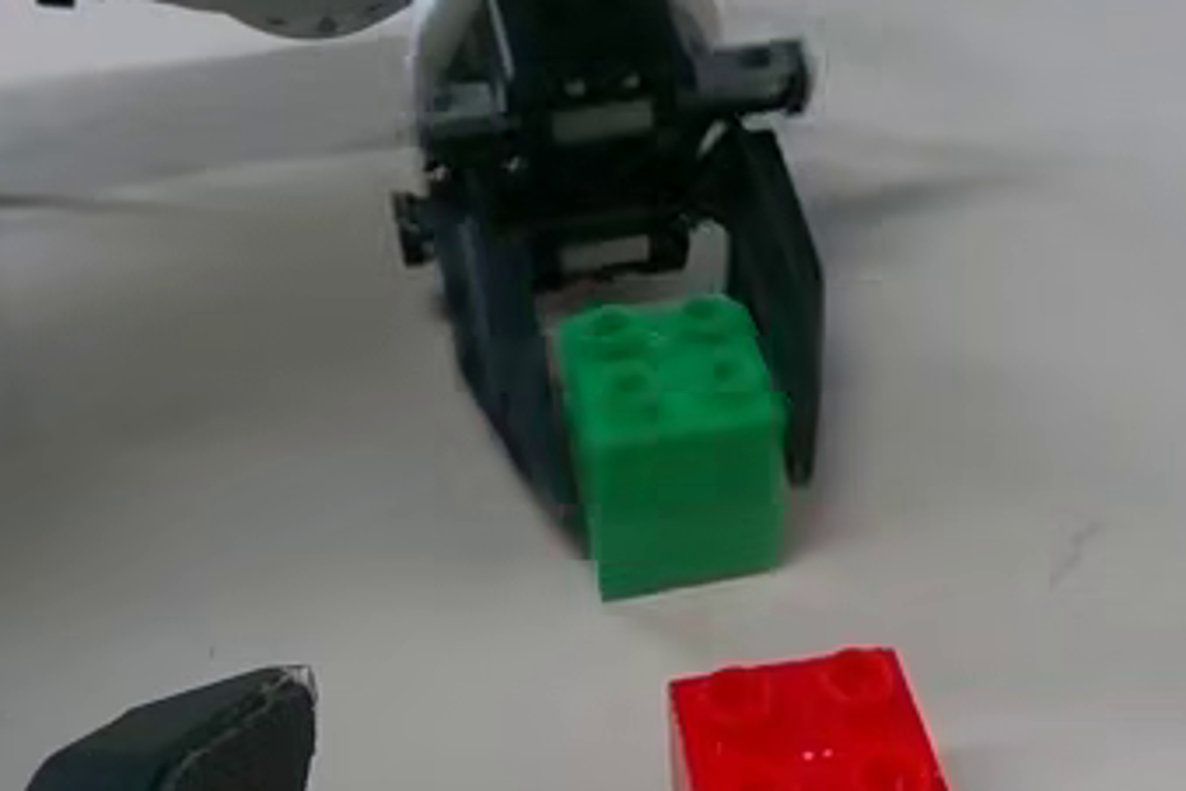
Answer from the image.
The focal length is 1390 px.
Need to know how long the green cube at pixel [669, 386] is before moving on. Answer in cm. The true length of the green cube at pixel [669, 386], not its pixel size, is 4.7 cm.
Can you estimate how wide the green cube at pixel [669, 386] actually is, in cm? Side to side, the width of the green cube at pixel [669, 386] is about 3.3 cm.
